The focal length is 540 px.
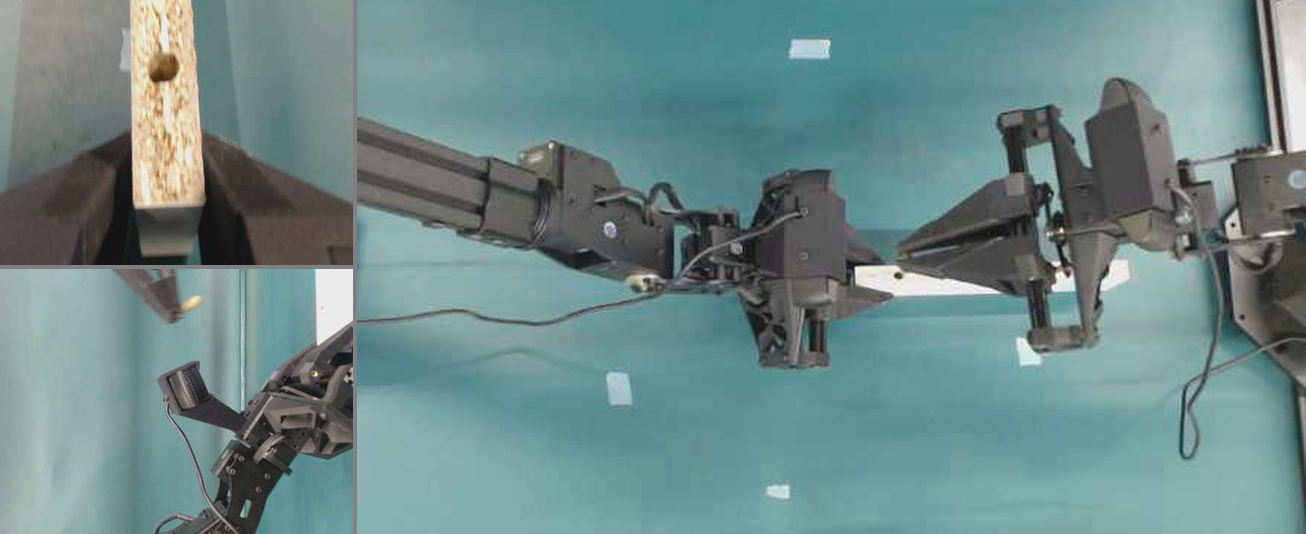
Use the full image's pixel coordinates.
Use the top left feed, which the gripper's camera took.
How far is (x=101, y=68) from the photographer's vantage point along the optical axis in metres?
0.20

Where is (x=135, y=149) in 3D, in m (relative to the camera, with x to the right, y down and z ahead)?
(-0.009, 0.004, 0.123)

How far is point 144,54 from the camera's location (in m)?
0.13

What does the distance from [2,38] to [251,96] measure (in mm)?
95

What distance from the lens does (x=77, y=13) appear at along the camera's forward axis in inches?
8.10

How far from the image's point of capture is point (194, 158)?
0.12m

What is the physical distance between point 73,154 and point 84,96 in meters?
0.02

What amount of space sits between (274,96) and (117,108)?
0.06 meters

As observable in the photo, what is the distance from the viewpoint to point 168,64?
0.450ft

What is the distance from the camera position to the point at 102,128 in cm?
18.7

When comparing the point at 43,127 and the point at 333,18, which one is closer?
the point at 43,127

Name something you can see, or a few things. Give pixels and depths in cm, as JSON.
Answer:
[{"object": "long pale cream wooden board", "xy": [163, 97], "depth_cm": 12.9}]

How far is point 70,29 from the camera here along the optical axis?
20.3 cm

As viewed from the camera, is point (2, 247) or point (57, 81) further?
point (57, 81)

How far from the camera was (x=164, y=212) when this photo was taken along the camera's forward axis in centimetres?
13.1

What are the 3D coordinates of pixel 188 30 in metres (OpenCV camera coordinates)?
(0.003, -0.026, 0.136)

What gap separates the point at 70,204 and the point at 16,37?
0.428ft

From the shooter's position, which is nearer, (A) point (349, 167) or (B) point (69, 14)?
(A) point (349, 167)
